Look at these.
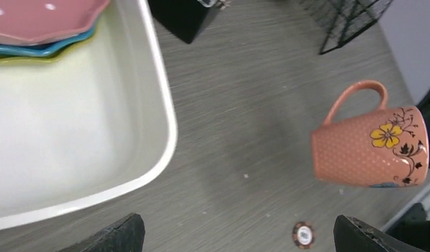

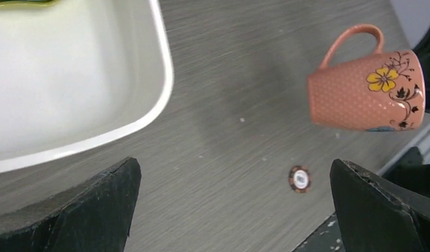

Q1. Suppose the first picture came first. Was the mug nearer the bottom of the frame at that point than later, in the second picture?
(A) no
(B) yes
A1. (B)

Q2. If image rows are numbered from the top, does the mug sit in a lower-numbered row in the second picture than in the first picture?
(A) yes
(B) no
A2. (A)

